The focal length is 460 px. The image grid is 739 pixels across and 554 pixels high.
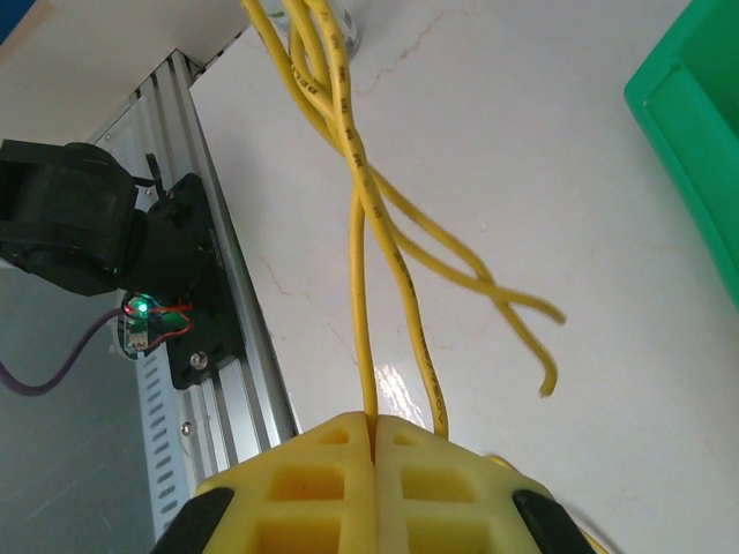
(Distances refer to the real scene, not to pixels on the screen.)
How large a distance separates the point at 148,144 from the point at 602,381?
1.645 ft

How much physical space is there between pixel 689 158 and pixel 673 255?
47 millimetres

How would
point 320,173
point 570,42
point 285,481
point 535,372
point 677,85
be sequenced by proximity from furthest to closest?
point 320,173 → point 570,42 → point 535,372 → point 677,85 → point 285,481

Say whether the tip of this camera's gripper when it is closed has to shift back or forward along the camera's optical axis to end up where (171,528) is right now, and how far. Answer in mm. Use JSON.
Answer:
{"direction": "back", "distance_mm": 38}

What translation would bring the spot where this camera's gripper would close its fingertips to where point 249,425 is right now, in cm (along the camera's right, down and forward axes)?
(-8.2, 6.9, 21.8)

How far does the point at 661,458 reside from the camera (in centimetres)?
19.1

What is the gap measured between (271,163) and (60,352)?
1.003 ft

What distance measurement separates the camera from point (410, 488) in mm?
71

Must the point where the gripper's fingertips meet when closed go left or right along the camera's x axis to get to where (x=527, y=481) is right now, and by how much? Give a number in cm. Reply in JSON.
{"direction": "right", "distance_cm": 2.2}

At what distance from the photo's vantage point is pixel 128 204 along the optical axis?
0.996 ft

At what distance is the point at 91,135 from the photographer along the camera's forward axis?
0.587 m

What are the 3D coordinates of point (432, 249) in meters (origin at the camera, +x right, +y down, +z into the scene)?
(0.040, -0.017, 0.279)

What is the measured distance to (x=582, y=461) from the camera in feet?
0.673

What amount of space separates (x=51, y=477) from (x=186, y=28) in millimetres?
493

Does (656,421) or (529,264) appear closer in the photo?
(656,421)

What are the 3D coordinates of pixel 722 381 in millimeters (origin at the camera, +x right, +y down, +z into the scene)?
(149, 44, 189)

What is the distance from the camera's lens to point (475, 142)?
0.942 ft

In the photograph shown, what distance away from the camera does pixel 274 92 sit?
41.4 cm

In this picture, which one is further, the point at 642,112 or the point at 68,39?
the point at 68,39

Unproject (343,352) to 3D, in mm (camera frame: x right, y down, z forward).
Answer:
(-15, 48, 290)

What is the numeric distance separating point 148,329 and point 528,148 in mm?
315

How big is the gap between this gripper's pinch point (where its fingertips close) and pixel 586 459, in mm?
156

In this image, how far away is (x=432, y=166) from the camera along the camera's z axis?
0.979 ft

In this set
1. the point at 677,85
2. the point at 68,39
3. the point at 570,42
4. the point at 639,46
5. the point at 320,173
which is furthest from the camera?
the point at 68,39

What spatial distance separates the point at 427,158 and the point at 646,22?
0.467 feet

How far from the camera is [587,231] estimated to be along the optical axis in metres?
0.236
